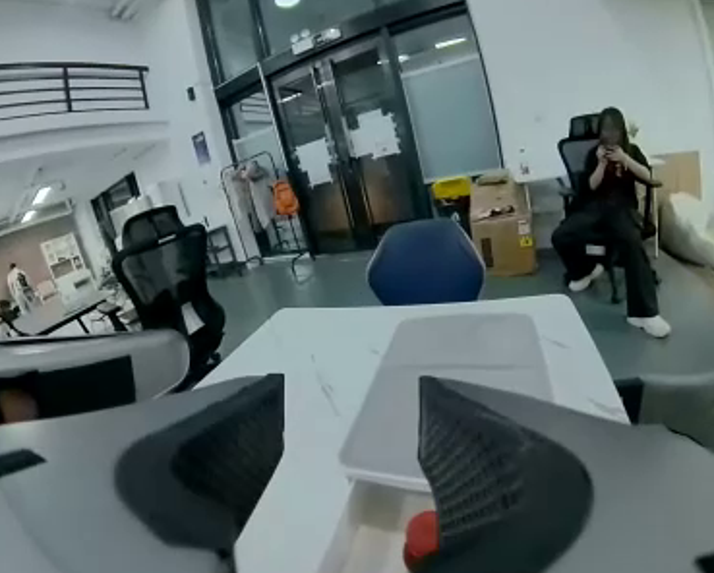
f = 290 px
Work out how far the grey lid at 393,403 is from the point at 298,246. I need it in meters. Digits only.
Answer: 3.80
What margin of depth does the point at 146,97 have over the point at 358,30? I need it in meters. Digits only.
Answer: 0.97
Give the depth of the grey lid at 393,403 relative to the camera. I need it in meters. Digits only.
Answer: 0.31
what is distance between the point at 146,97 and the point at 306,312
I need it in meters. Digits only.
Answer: 5.02
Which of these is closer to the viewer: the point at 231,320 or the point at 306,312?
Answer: point at 306,312
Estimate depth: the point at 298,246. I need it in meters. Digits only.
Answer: 3.96
